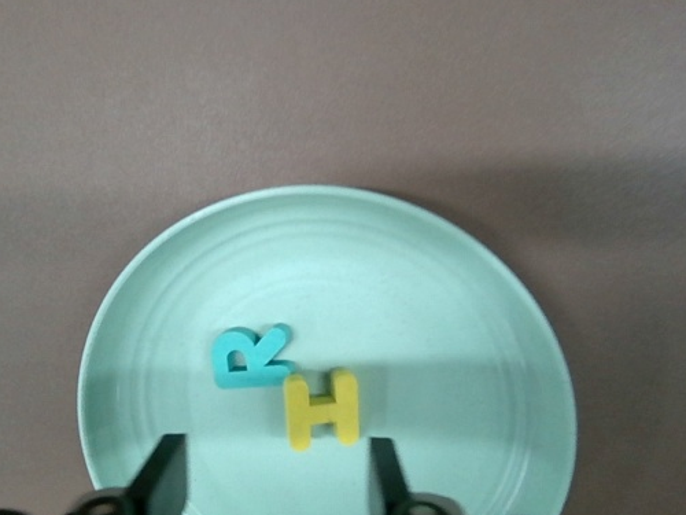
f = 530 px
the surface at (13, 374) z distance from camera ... 0.25 meters
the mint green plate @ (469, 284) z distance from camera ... 0.21 meters
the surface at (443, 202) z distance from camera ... 0.22 meters
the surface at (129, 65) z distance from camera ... 0.22 meters
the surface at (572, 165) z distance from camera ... 0.21 meters
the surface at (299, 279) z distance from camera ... 0.22 meters
